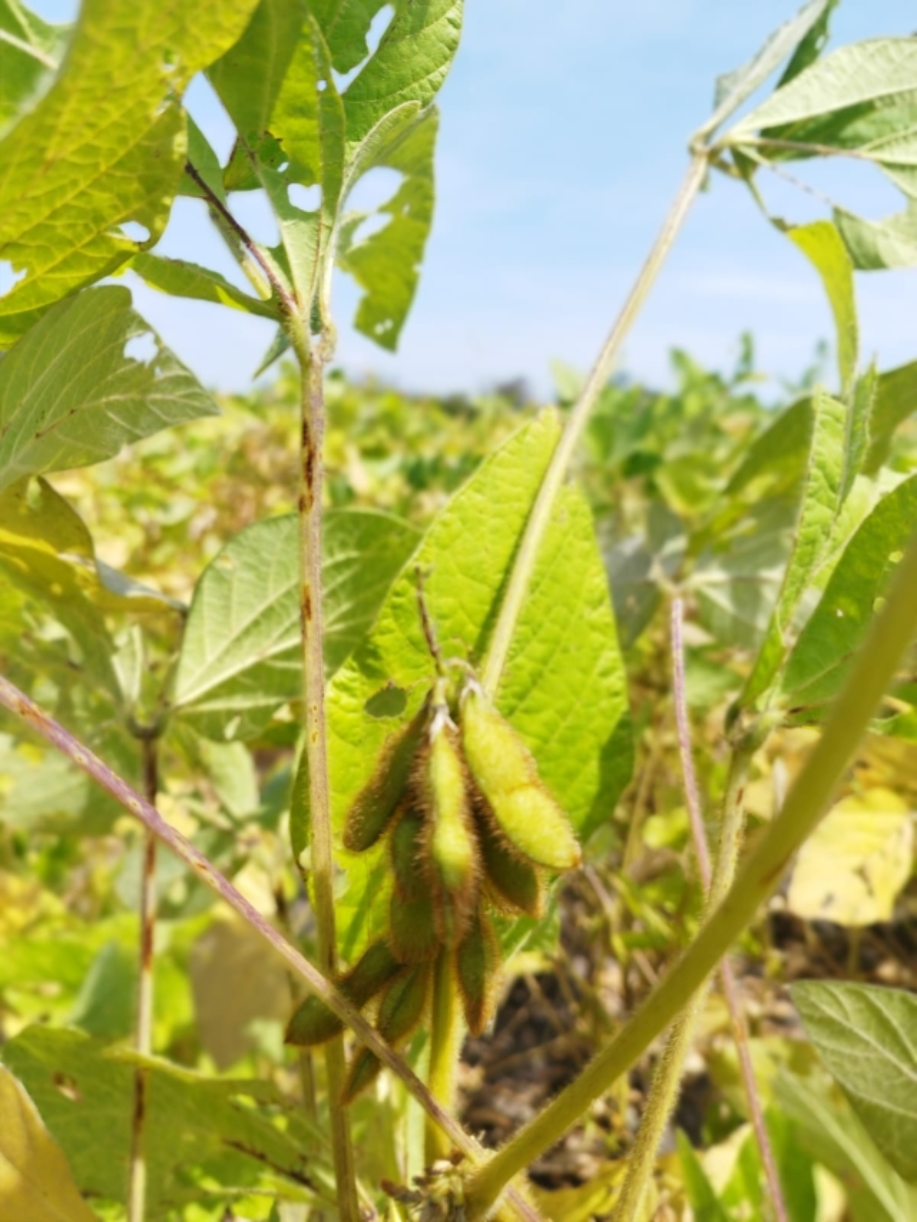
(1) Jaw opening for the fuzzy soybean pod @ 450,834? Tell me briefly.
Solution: About 0.9cm, judging by the image.
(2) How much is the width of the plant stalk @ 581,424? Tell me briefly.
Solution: Probably around 0.4cm.
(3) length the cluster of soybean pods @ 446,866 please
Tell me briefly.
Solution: Estimated 7.7cm.
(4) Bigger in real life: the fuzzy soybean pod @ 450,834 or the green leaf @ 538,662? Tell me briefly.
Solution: Looks like the green leaf.
